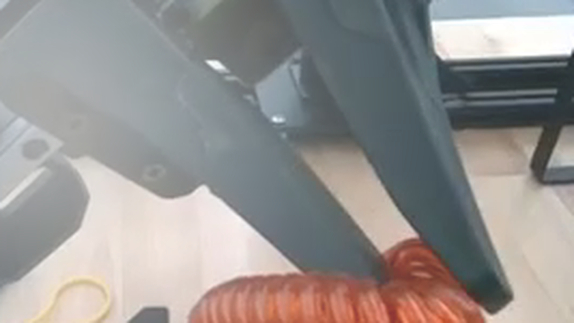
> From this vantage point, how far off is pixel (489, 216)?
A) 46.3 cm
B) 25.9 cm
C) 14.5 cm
A
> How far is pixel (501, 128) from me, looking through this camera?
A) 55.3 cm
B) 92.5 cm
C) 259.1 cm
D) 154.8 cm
A
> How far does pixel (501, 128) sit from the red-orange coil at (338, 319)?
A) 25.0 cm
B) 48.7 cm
B
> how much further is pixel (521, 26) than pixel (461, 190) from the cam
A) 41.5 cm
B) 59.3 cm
B
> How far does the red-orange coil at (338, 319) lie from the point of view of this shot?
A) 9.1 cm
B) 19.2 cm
A
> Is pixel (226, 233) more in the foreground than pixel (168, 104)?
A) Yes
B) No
B
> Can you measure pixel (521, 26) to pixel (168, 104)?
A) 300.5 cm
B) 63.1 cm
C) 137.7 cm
B
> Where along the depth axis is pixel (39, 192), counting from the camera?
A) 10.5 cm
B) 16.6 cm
B
